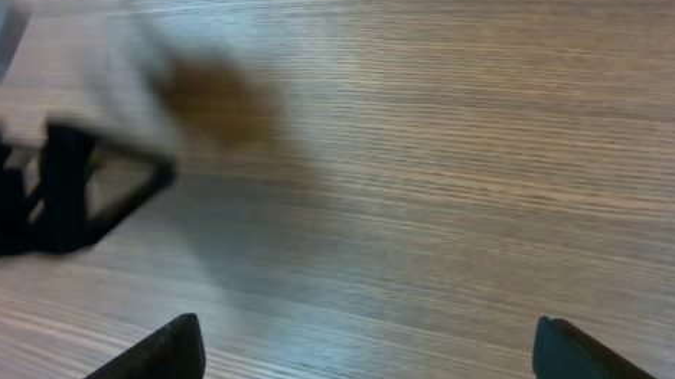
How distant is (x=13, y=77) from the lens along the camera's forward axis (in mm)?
376

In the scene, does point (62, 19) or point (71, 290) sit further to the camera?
point (71, 290)

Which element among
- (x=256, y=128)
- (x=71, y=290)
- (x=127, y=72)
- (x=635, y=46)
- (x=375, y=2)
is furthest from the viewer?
(x=71, y=290)

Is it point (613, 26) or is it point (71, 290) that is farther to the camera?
point (71, 290)

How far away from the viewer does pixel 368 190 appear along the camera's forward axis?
0.283 metres

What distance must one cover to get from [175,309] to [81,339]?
9.8cm

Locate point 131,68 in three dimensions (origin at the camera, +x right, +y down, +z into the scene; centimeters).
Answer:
(-14.2, -8.5, 33.4)

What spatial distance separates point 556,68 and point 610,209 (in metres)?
0.080

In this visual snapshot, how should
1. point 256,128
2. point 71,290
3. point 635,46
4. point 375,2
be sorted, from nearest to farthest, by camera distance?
point 635,46 → point 375,2 → point 256,128 → point 71,290

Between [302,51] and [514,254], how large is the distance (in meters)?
0.173

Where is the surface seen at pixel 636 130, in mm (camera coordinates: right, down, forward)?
(153, -30, 224)

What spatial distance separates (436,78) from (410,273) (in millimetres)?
116

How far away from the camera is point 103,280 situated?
0.372 meters

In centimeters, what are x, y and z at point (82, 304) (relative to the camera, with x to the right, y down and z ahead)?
(-19.5, 8.9, 38.3)

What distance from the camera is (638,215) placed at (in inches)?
9.05

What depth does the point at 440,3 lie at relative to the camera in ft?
0.824

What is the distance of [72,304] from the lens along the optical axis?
387mm

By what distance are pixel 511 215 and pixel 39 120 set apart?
0.350 metres

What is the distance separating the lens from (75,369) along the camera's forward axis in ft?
1.300

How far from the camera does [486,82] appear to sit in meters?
0.248

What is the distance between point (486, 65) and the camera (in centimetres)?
24.7

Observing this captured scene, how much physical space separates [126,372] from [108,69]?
320 mm
